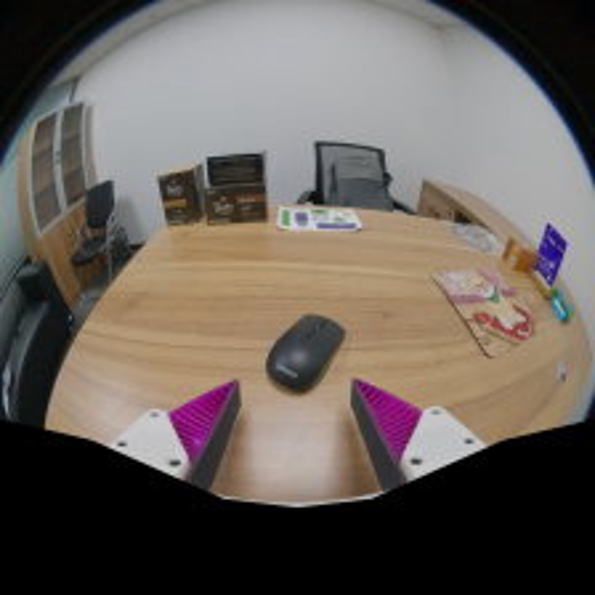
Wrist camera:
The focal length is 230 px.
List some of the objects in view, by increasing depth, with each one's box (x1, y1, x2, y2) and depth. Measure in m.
1. black computer mouse: [266, 313, 345, 390]; 0.245 m
2. brown cardboard box: [157, 165, 205, 226]; 0.467 m
3. brown cardboard box: [205, 183, 268, 226]; 0.492 m
4. white green booklet: [276, 207, 361, 231]; 0.538 m
5. black chair: [298, 141, 414, 215]; 1.063 m

